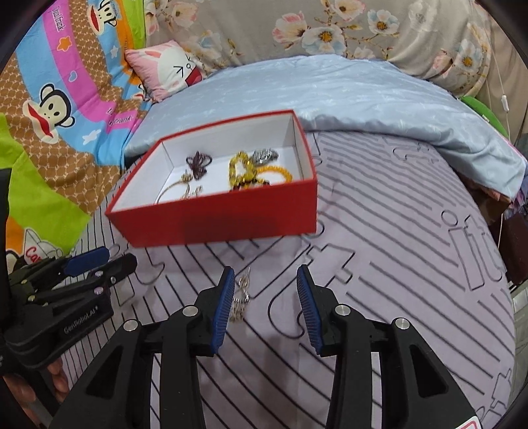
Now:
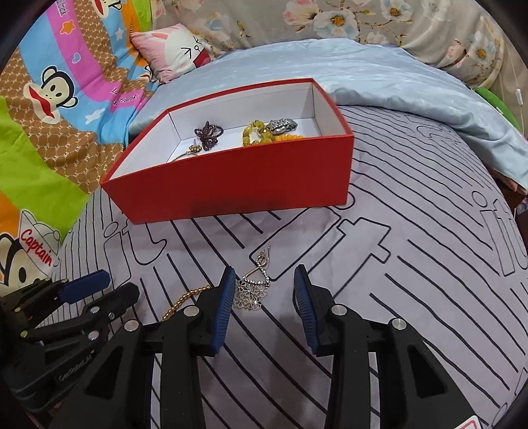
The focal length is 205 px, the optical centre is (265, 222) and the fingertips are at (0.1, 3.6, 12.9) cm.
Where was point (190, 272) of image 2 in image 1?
[186, 291]
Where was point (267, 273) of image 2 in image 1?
[248, 292]
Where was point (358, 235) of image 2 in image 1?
[325, 259]
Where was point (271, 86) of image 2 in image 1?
[255, 118]
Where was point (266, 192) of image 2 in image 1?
[247, 225]
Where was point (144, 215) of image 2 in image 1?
[143, 240]
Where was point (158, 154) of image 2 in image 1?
[154, 183]
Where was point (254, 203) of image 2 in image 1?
[237, 232]
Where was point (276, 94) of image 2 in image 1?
[259, 125]
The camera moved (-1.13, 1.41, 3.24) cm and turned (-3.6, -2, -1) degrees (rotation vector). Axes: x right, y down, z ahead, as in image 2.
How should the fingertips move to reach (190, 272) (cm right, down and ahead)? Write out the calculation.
In image 1: (186, 291)
Lens distortion: small
With the camera's turn undone = (186, 291) rotated by (3.6, 2, 1) degrees = (194, 275)
Shift in x = 194 - 190 = 4 px, too small to triangulate
Estimated depth ≈ 15.3 cm
Right of the camera ≈ -6.0 cm
Down from the camera ≈ 4.0 cm
Offset = (right, down, depth) - fingertips = (-6.0, 4.0, 15.3) - (0.1, 3.6, 12.9) = (-6.1, 0.4, 2.4) cm
Would closing now pinch that exact spot? no
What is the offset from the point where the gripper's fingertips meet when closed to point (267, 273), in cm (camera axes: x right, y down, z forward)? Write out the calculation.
In image 1: (248, 292)
Lens distortion: small
With the camera's turn undone = (248, 292) rotated by (3.6, 2, 1) degrees = (254, 278)
Shift in x = 254 - 267 = -13 px
Pixels from centre = 254 - 265 = -11 px
Depth = (focal length * move right - pixels from centre * move ahead) / shift = (205 * (-1.13) - (-11) * 3.24) / (-13) = (-231.65 - (-35.64)) / (-13) = -196.01 / (-13) = 15.1 cm
Right of the camera = (x - centre x) * depth / focal length = (267 - 265) * 15.1 / 205 = 0.1 cm
Down from the camera = (y - centre y) * depth / focal length = (273 - 222) * 15.1 / 205 = 3.8 cm
Offset = (right, down, depth) - fingertips = (0.1, 3.8, 15.1) - (0.1, 3.6, 12.9) = (0.0, 0.2, 2.2) cm
Would closing now pinch that exact spot? no
